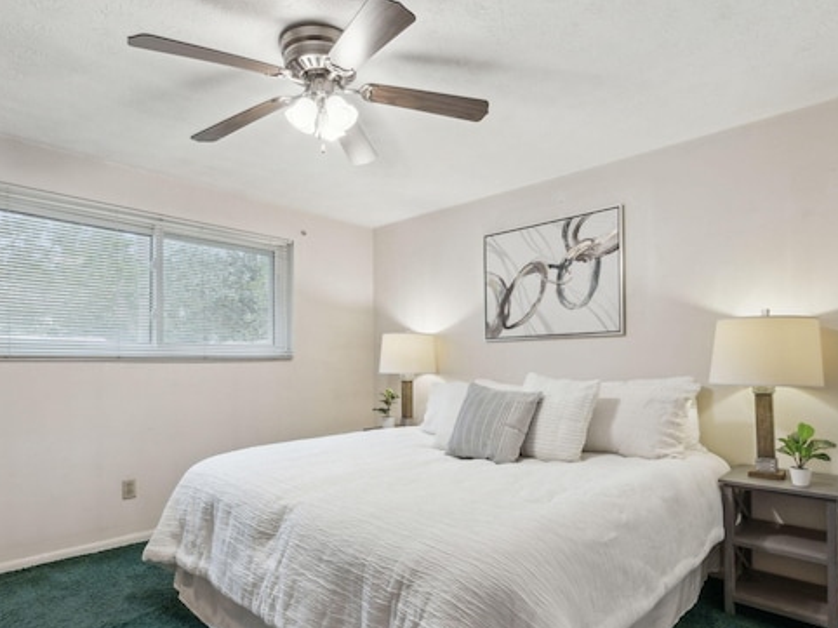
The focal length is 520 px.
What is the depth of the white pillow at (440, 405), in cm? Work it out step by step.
Opposite edges: (451, 380), (433, 434)
True size: about 33.4 cm
Apparent size = sqrt((451 - 433)^2 + (434 - 380)^2) = 57 px
Distance = focal length * true size / apparent size = 520 * 33.4 / 57 = 304.7 cm
